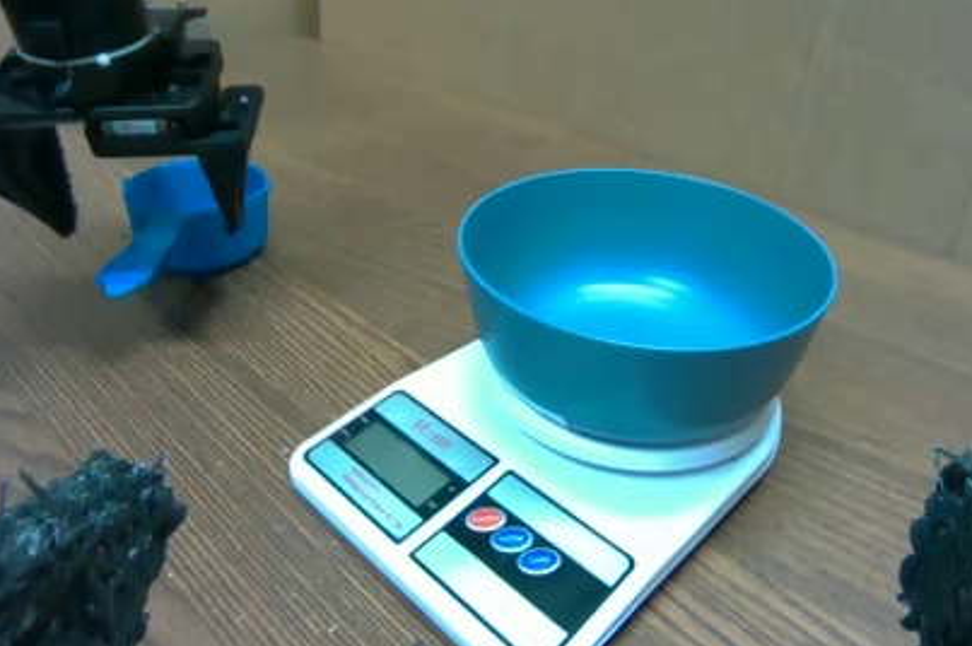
[request] remaining TCP advance to the blue bowl at pixel (650, 280)?
a: 22.6 inches b: 11.8 inches
[reply] b: 11.8 inches
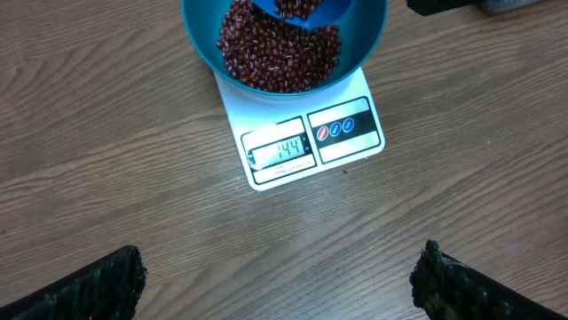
[request] remaining TCP advance to the display at pixel (280, 151)?
a: 17.2 inches b: 8.1 inches
[reply] b: 8.1 inches
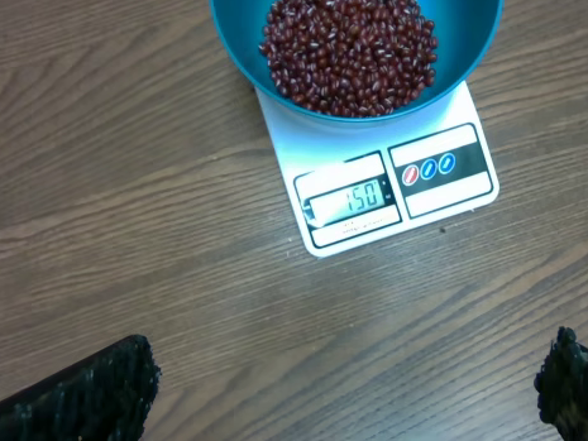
[request] remaining TCP advance to the display at pixel (353, 200)?
a: 4.2 inches b: 8.1 inches
[reply] b: 8.1 inches
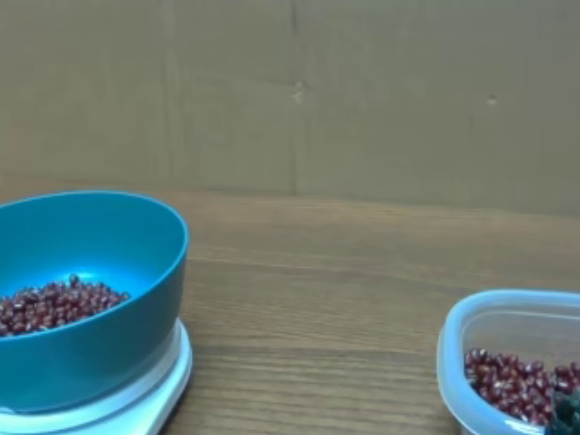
[request] remaining TCP advance to the blue bowl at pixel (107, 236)?
a: 5.4 inches b: 11.5 inches
[reply] b: 11.5 inches
